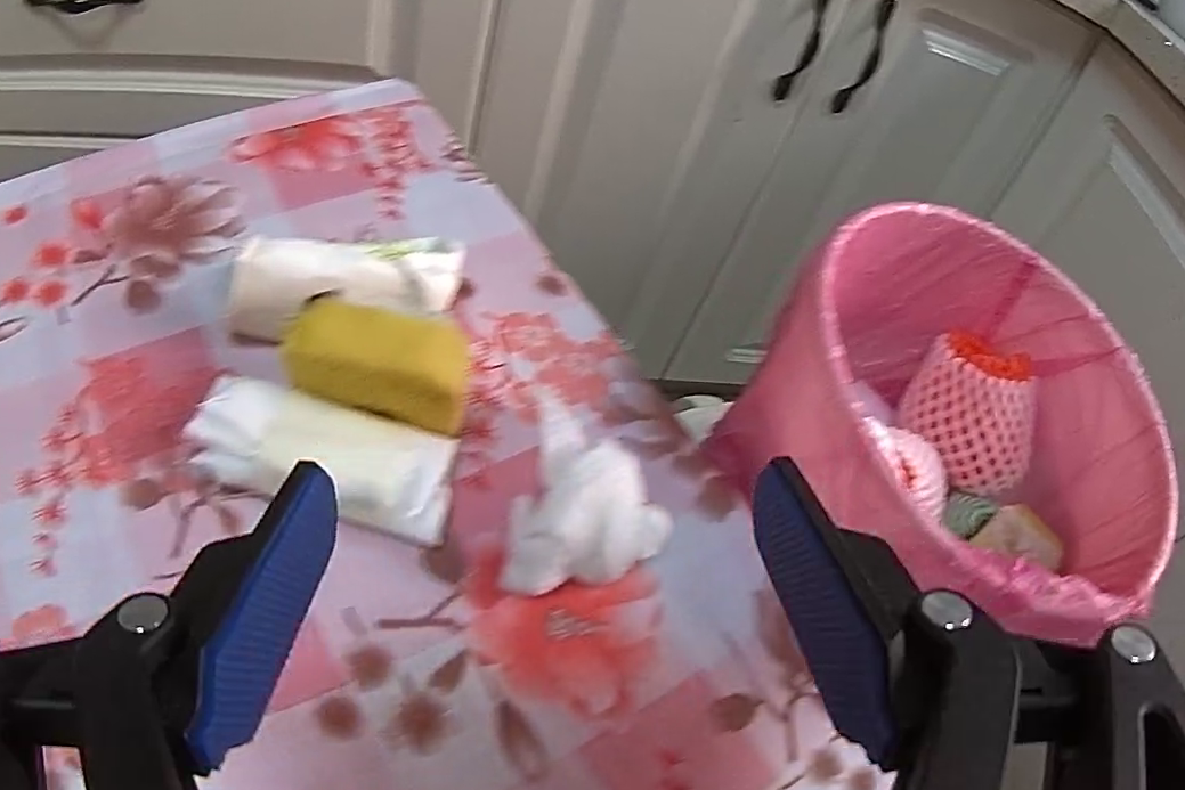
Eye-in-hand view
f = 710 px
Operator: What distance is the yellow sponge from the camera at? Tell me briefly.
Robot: Seen from the camera, the yellow sponge lies at a depth of 23.6 cm.
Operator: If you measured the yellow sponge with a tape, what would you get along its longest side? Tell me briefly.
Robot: The real-world length of the yellow sponge comes to approximately 6.7 cm.
